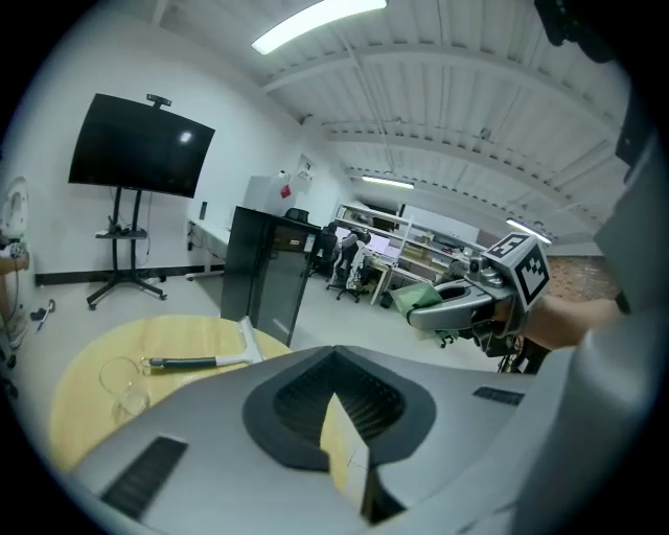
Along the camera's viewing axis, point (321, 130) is 3.92 meters out.
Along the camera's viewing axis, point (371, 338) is 2.81 meters out.
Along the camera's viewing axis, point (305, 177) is 4.24 meters out.
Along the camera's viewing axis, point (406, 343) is 2.98 meters out.
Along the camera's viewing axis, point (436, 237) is 5.51 meters out.
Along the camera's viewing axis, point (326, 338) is 2.40 meters out.
